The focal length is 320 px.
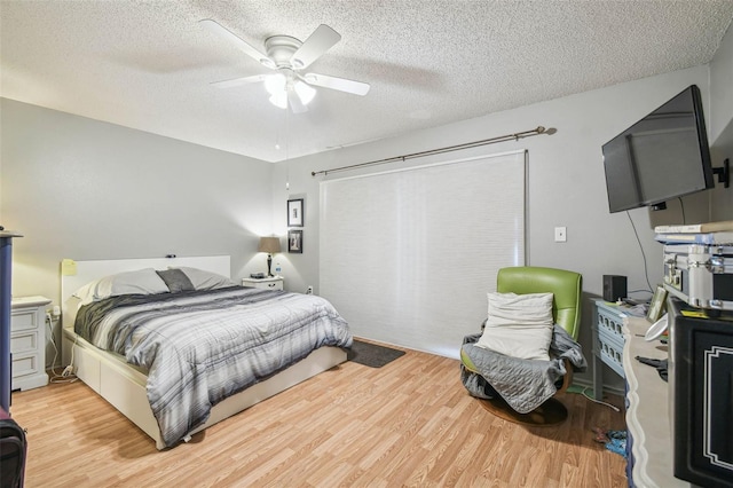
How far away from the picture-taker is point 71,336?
297cm

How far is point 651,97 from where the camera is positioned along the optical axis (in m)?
2.46

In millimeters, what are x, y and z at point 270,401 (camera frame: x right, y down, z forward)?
(-739, 1217, 2510)

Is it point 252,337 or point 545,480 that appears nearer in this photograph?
point 545,480

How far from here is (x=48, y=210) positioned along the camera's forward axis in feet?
10.1

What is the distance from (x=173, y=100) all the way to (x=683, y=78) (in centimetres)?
404

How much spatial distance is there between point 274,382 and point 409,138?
2.87 meters

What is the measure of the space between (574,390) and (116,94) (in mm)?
4536

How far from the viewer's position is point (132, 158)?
3605mm

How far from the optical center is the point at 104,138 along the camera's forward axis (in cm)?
340

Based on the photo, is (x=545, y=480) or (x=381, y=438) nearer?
(x=545, y=480)

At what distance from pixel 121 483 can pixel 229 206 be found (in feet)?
11.4

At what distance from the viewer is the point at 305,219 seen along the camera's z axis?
4.74 meters

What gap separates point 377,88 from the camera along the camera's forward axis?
8.77 feet

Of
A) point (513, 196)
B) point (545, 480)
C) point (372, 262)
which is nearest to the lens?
point (545, 480)

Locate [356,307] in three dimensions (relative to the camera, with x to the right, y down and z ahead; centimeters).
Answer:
(-13, 82, 419)

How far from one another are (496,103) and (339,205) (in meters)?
2.19

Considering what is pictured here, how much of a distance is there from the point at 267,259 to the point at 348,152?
210 cm

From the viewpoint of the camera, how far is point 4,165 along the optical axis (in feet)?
9.32

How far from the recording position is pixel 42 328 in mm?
2768

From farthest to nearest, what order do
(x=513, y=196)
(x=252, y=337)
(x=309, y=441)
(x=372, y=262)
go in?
(x=372, y=262) > (x=513, y=196) > (x=252, y=337) > (x=309, y=441)

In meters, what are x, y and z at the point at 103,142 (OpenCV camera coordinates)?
(-2.75, -1.06, 3.39)

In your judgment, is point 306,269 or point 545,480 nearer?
point 545,480
